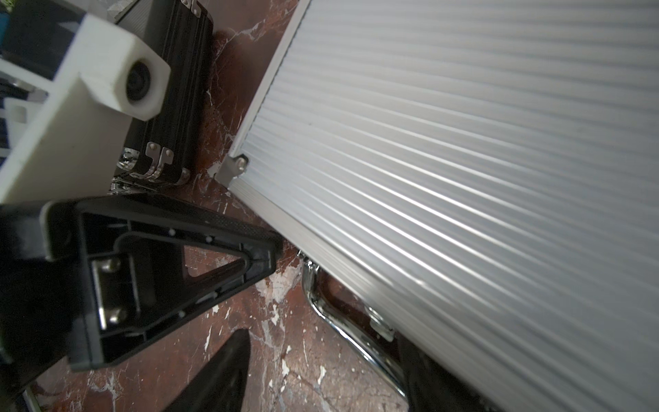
Prompt: From what the wrist cam shows, up or down to be dead-on the black case at x=172, y=24? Reply in plain English.
Response: Up from the camera's view.

Prompt: The black case at x=172, y=24 - right of the hand or not?
Response: no

Prompt: tcp to the black case at x=172, y=24 along the approach axis, how far
(in cm) Round it. Reply in plain English.
Response: Roughly 23 cm ahead of the tips.

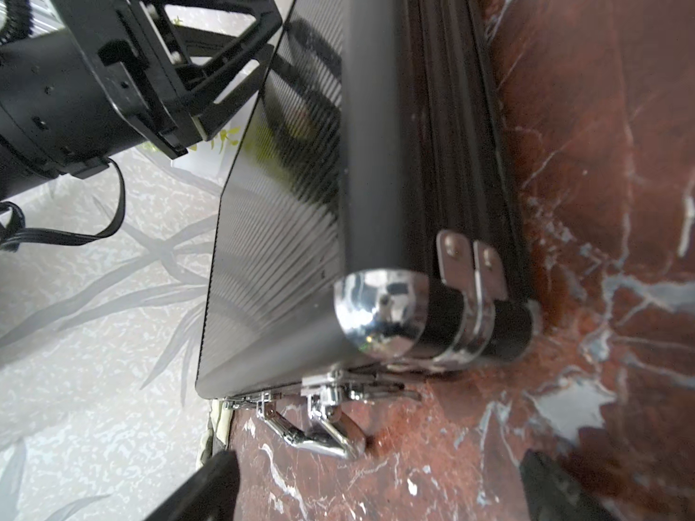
Prompt: From what the wrist cam shows, up or down to be dead-on the black case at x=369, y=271? Reply in plain English.
Response: Up from the camera's view.

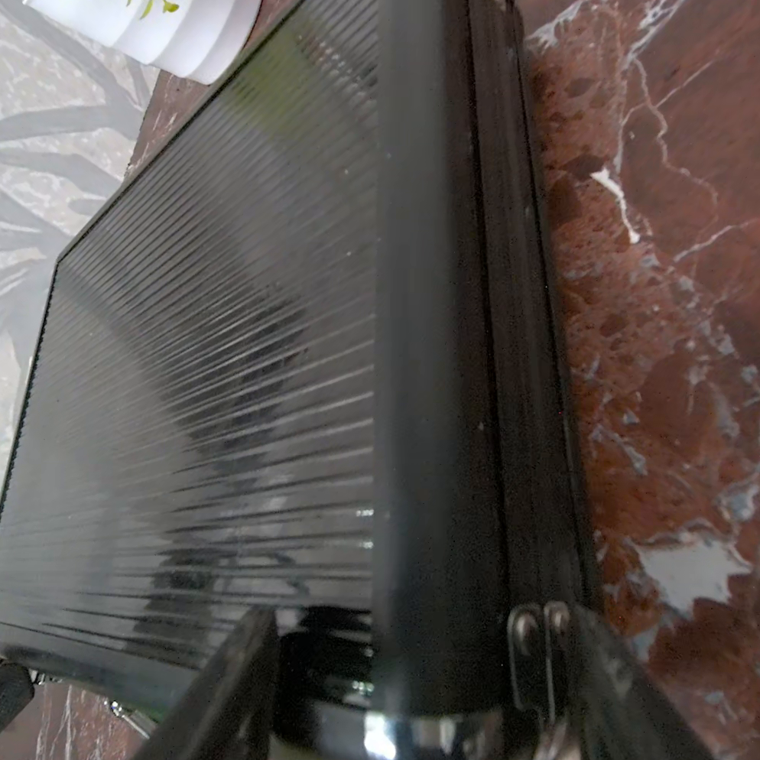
Prompt: From what the wrist cam shows, up or down to be dead-on the black case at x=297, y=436? Reply in plain English.
Response: Up from the camera's view.

